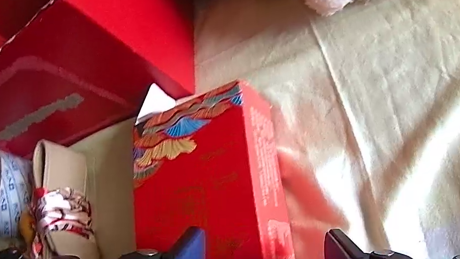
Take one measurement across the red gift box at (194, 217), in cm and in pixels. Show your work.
Physical size ≈ 8.4 cm
Edges: (134, 228), (286, 201)
Apparent size = sqrt((286 - 134)^2 + (228 - 201)^2) = 154 px
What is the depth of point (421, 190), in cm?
18.3
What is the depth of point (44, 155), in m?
0.26
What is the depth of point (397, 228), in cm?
18.2
